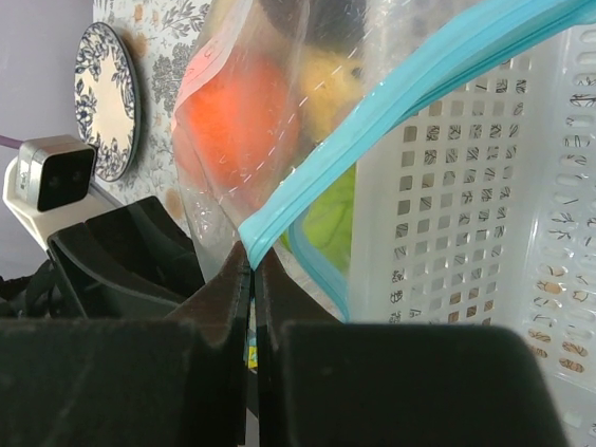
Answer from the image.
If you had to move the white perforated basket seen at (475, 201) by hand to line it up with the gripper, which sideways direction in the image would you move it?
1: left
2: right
1
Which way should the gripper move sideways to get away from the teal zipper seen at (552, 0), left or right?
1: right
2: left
2
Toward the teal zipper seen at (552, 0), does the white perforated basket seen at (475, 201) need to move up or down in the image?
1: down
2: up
2
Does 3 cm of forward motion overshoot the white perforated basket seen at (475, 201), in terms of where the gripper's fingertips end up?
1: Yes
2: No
2
